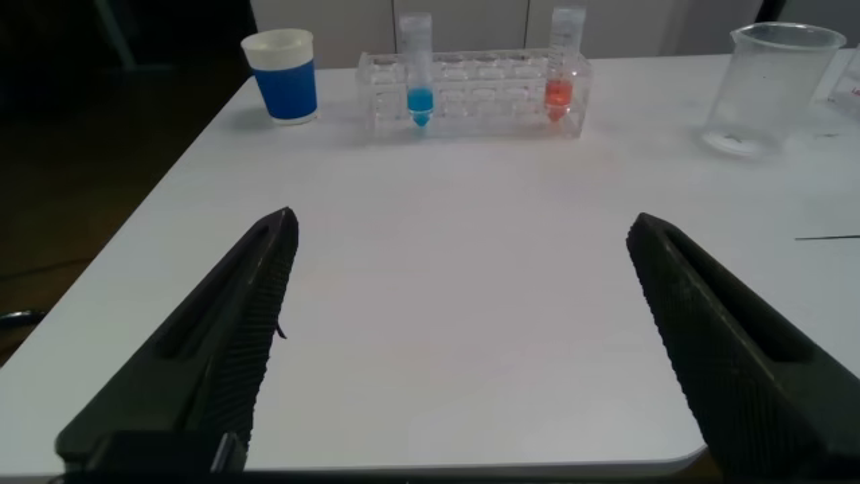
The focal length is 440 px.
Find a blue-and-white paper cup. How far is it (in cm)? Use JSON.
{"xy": [293, 92], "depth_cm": 49.0}
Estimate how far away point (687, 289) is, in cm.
8.6
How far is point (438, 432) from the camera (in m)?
0.231
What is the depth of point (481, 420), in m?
0.235
